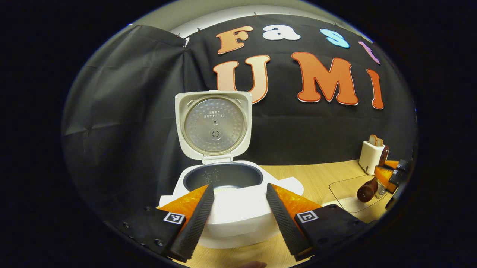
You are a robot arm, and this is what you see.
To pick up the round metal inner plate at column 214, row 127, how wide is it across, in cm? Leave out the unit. 19.1
